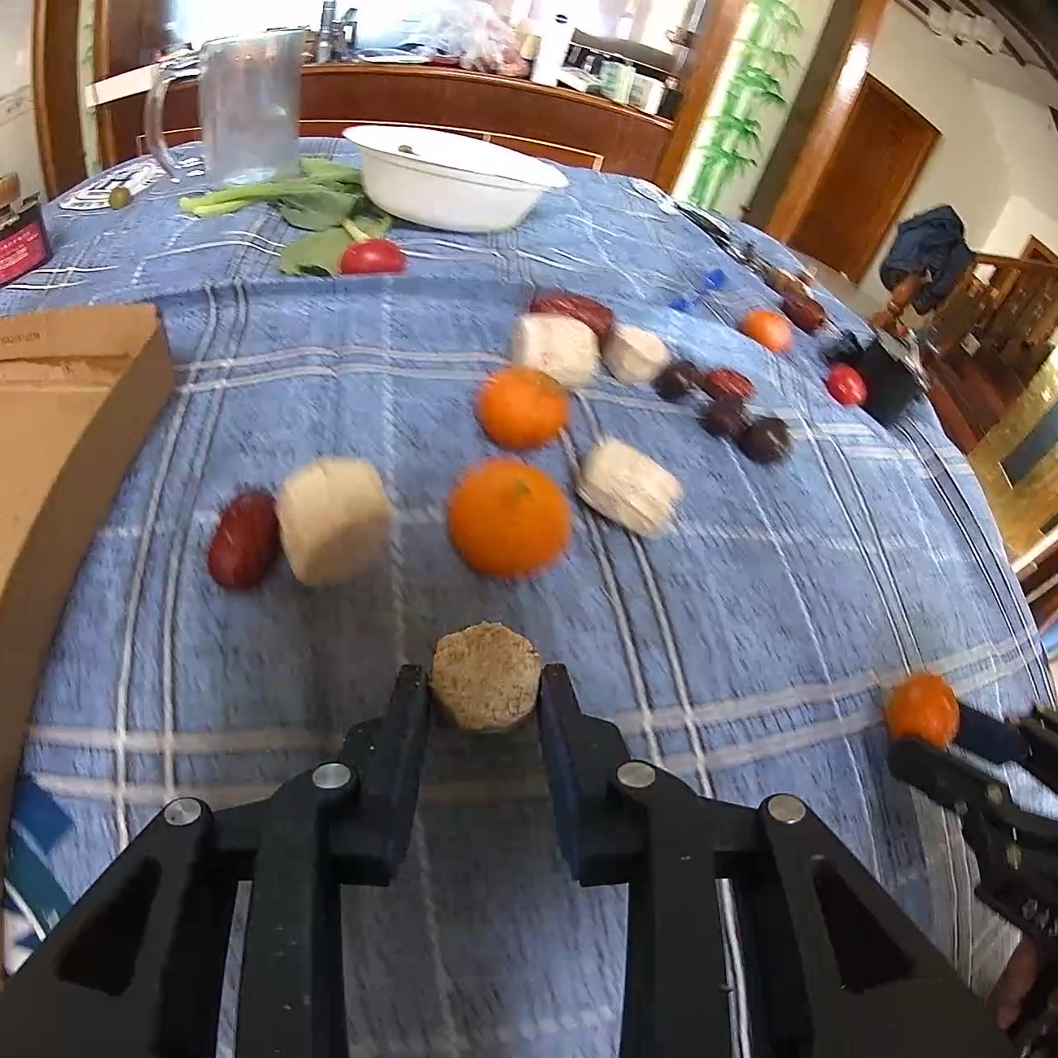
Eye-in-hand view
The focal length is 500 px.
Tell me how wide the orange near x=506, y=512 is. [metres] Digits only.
0.036
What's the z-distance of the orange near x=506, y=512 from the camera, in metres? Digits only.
0.136
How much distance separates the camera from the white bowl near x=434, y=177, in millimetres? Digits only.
229
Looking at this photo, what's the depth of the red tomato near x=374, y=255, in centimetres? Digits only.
21.1
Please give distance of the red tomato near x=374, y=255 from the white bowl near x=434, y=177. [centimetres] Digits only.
7.6
